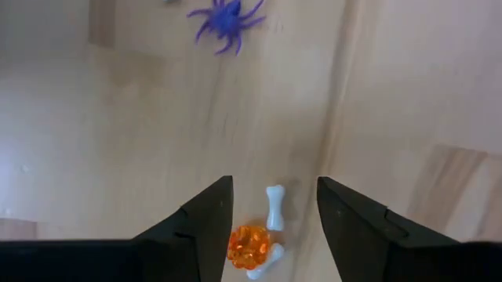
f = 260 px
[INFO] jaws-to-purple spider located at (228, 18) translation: 2.2 cm left, 7.0 cm up, 3.2 cm forward.
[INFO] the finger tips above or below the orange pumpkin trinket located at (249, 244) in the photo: Above.
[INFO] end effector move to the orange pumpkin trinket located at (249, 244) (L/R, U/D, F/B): 1.2 cm left, 4.0 cm down, 1.1 cm forward.
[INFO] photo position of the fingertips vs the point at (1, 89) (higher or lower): Lower.
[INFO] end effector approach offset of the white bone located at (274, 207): 1.9 cm.
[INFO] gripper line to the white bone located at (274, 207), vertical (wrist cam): 2.3 cm down.
